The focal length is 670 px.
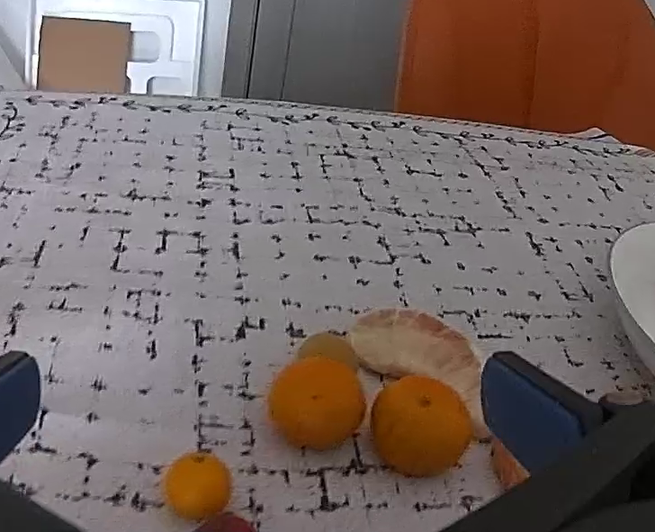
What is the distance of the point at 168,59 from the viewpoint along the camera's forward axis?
1.67 m

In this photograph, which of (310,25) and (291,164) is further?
(310,25)

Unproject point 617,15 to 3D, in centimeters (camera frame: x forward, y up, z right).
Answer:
(86.6, 35.2, 43.3)

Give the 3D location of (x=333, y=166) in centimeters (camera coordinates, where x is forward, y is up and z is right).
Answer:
(48.5, 7.2, 0.4)

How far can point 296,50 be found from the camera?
1743 mm

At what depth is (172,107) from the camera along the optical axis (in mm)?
532

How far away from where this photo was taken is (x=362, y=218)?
42.9cm

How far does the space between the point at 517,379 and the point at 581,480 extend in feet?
0.15

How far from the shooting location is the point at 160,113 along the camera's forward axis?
520 millimetres

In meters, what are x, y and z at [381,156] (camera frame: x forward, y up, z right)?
(0.512, 0.084, 0.042)

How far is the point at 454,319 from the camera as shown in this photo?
1.187 feet

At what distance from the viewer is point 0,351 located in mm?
275

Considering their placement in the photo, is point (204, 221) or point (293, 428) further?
point (204, 221)

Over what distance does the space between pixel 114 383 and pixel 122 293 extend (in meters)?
0.06

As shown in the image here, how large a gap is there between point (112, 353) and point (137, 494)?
0.255 feet

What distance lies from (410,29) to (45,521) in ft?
2.48

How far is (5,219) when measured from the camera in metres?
0.36

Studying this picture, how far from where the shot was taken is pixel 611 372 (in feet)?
1.13

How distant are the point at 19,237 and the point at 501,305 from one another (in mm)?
280

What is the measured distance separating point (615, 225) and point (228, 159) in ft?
0.98

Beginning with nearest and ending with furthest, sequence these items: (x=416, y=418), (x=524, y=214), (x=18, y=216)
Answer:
(x=416, y=418)
(x=18, y=216)
(x=524, y=214)

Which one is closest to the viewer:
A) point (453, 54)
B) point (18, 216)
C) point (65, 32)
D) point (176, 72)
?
point (18, 216)

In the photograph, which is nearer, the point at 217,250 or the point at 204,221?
the point at 217,250
